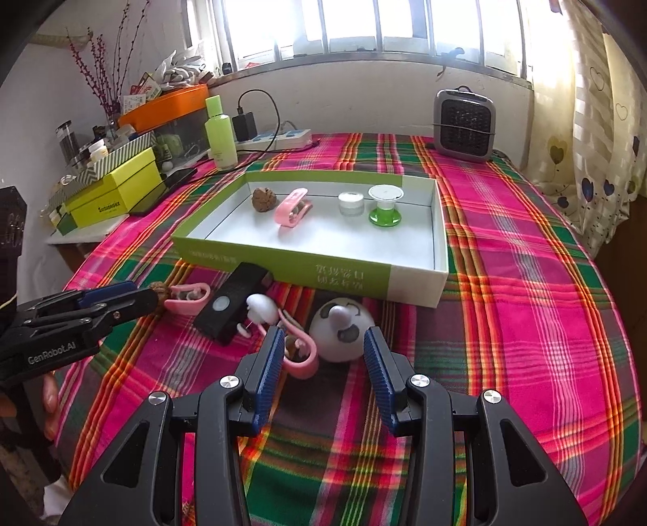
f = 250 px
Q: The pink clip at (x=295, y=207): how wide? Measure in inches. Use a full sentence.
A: The true width of the pink clip at (x=295, y=207) is 1 in.
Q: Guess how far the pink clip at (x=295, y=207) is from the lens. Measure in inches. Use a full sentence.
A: Looking through the camera, the pink clip at (x=295, y=207) is about 10 in away.
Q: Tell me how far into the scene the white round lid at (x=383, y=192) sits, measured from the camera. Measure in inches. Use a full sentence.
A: Measured from the camera, the white round lid at (x=383, y=192) is 9 in away.
